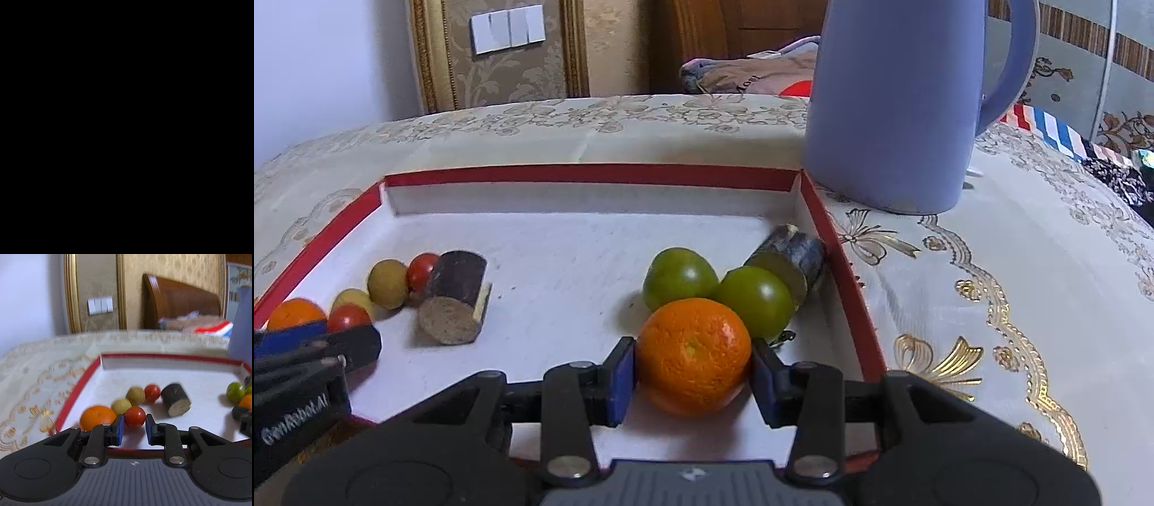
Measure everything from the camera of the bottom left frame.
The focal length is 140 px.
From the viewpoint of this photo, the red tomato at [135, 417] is 149 mm away.
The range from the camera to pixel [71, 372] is 293 mm.
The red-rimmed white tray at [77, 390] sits 202 mm from the camera.
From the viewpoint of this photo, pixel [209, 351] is 375 mm away.
